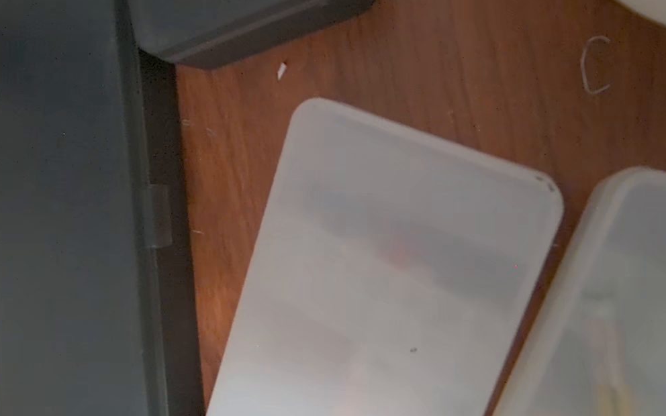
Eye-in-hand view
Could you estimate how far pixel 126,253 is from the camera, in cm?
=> 14.3 centimetres
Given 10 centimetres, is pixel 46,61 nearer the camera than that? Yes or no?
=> no
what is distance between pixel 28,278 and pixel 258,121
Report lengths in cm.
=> 9.3 centimetres
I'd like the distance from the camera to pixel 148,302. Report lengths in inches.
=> 5.6 inches
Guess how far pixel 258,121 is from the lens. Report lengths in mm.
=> 148 millimetres
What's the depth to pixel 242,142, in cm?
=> 15.0 centimetres
